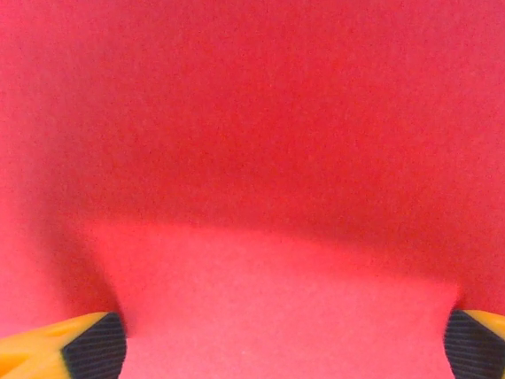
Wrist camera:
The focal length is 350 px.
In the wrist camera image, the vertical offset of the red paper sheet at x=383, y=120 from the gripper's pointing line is 5.6 centimetres up.
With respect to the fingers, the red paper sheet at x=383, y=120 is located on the right.
